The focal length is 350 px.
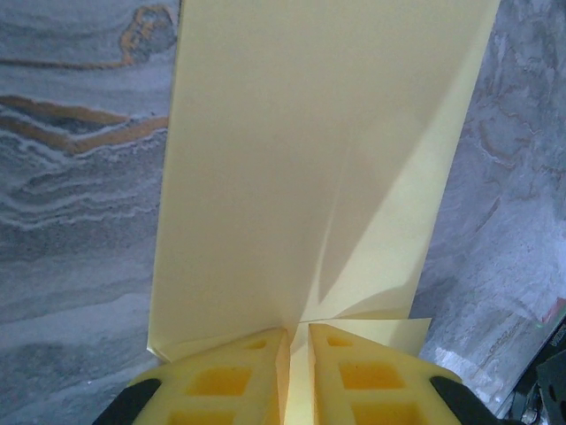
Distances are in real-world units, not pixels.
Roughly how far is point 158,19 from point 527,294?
290 mm

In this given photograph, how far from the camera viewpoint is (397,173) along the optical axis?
4.10 inches

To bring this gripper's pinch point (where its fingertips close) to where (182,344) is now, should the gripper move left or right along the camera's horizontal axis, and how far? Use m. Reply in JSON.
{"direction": "left", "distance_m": 0.023}

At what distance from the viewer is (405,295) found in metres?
0.129

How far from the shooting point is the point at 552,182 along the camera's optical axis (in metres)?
0.214

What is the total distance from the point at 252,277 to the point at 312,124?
3.7cm

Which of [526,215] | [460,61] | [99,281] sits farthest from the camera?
[526,215]

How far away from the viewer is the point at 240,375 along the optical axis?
0.070m

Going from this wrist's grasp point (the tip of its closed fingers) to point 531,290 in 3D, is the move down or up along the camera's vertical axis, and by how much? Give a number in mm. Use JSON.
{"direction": "down", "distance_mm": 23}

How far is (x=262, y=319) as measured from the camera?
85 mm

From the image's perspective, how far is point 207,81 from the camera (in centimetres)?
6.1

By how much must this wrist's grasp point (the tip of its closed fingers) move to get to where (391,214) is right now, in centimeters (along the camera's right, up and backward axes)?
(3.1, 3.4, -1.5)

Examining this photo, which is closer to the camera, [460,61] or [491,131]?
[460,61]

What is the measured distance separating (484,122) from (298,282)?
3.98 inches

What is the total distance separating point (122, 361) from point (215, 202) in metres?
0.035

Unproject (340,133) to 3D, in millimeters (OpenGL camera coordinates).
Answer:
(13, 19, -84)

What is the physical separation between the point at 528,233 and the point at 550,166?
0.041 meters

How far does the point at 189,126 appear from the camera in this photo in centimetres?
6.1

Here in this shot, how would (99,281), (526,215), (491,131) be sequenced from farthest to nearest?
(526,215)
(491,131)
(99,281)

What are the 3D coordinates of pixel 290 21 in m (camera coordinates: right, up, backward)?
(0.001, 0.038, -0.068)

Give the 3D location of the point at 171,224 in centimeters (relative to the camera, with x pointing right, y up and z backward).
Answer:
(-2.1, -0.2, -6.4)

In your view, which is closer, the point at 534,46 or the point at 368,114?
the point at 368,114

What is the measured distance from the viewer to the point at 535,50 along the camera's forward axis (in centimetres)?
14.6

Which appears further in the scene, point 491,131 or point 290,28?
point 491,131

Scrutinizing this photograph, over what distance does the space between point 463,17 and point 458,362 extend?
6.73 inches

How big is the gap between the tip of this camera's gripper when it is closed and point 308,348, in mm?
5

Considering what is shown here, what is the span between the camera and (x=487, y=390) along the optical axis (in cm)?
24.9
